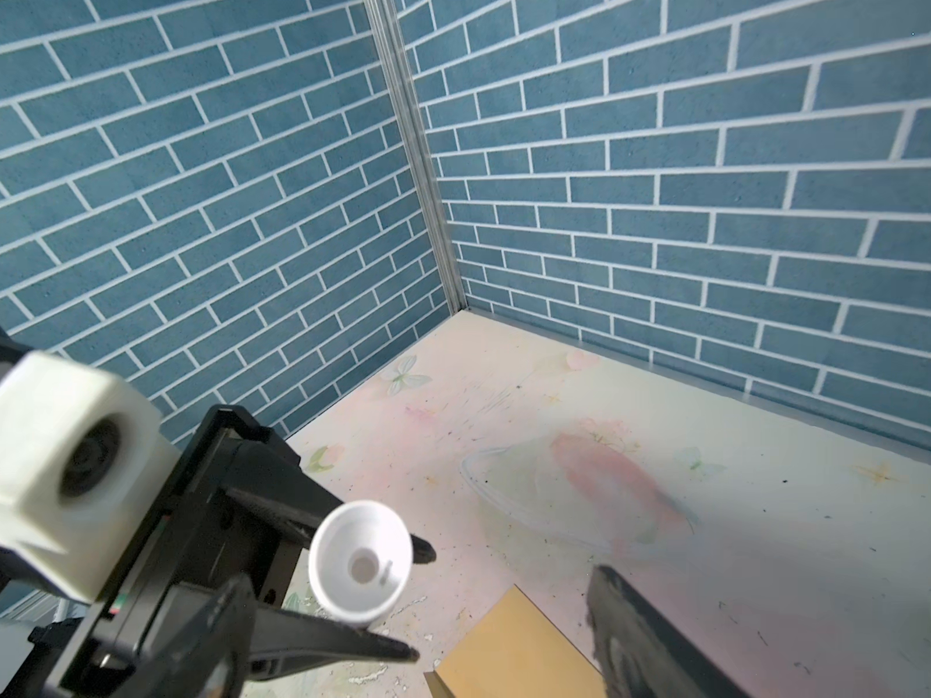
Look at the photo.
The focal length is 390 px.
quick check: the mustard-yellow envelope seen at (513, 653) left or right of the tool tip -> right
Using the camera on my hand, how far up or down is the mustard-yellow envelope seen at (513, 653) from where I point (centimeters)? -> down by 30.4 cm
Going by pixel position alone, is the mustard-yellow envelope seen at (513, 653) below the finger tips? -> yes
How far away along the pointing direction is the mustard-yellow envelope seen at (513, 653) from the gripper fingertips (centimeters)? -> about 15.3 cm
